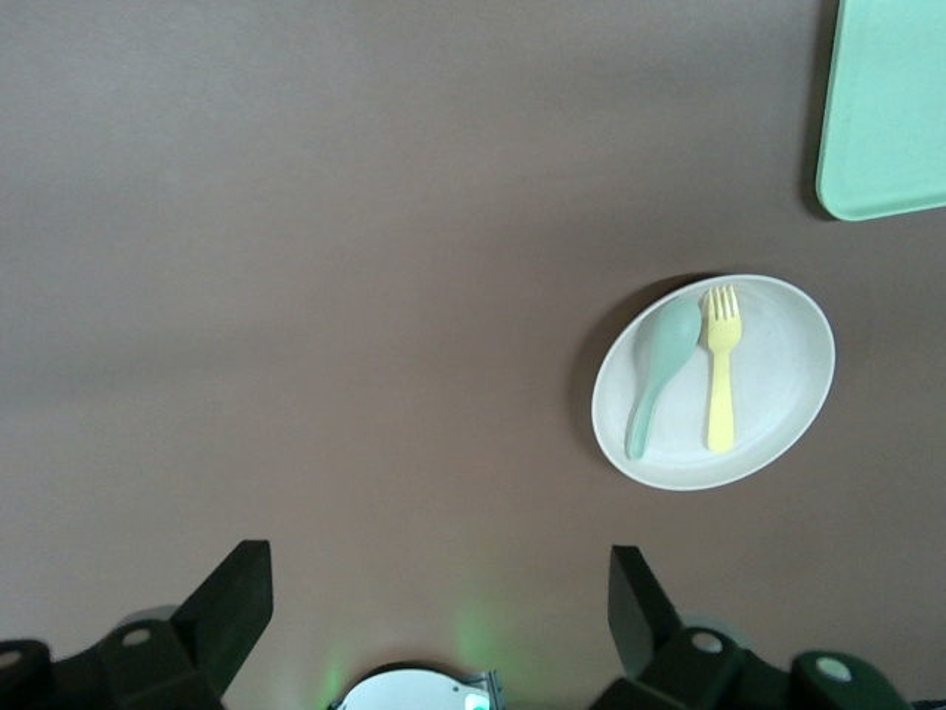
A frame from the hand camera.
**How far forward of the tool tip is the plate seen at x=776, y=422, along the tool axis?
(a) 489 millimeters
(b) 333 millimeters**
(b)

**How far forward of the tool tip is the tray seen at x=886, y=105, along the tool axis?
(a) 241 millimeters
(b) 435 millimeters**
(a)

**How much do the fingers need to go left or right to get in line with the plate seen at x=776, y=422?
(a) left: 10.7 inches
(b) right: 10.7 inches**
(b)

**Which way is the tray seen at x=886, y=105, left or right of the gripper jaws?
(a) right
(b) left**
(a)

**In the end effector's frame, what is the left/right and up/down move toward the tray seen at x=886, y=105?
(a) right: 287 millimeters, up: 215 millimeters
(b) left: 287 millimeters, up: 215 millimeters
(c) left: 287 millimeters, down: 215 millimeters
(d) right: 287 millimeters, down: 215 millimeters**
(a)

